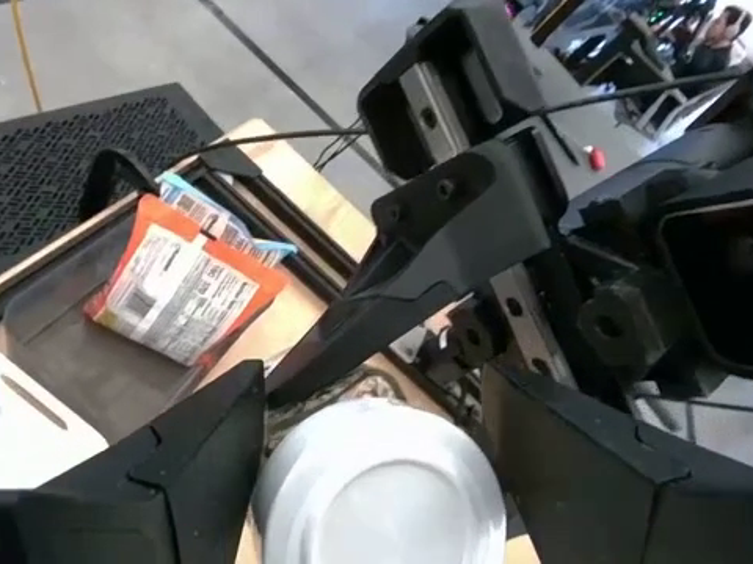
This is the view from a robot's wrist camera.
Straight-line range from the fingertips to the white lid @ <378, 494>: 3.1 centimeters.
